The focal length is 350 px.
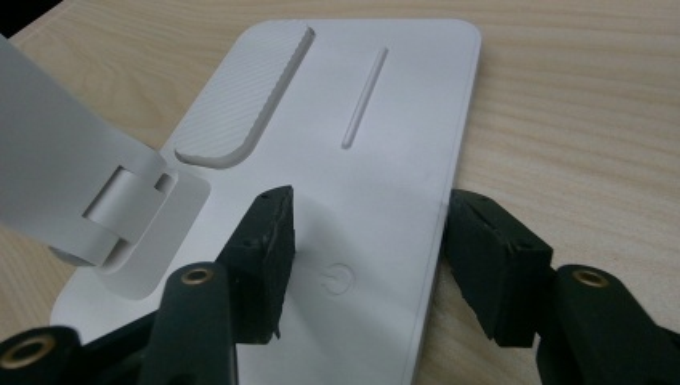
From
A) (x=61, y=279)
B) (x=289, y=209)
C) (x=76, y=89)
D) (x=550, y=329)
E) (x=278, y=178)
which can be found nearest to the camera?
(x=550, y=329)

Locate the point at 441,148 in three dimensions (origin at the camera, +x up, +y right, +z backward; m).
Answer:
(0.015, 0.035, -0.119)

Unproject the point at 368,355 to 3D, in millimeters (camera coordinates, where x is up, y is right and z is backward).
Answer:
(-42, 7, -90)

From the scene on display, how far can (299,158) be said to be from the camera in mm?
130

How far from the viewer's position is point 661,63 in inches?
5.12

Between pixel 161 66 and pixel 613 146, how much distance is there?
0.248 m

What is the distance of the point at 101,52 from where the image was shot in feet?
0.878

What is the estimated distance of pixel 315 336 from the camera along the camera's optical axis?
0.315 ft

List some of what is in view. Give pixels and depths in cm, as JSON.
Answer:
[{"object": "power symbol", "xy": [332, 279], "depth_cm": 10.3}, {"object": "counter", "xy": [578, 97], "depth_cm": 13.1}, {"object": "lamp hinge", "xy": [121, 204], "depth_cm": 10.5}]

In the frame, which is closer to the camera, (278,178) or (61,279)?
(278,178)

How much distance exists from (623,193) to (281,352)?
0.370 feet

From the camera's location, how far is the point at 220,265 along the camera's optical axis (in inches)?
2.55

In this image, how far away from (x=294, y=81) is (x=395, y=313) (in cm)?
10.8

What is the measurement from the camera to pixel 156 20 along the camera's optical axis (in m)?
0.275

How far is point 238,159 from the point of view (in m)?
0.136

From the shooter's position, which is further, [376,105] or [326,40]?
[326,40]

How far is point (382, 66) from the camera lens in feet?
0.483

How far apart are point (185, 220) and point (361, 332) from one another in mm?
73
